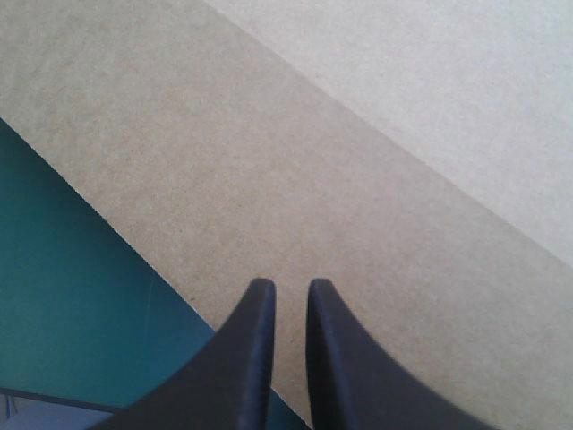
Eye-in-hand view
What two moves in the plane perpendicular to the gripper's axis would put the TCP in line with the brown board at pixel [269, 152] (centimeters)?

left: 0.7 cm and up: 3.1 cm

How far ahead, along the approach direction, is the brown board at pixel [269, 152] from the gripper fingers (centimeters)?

5.2 cm

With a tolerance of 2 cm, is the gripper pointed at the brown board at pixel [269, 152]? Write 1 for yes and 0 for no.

0

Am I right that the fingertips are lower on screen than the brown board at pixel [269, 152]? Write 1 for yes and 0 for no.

1

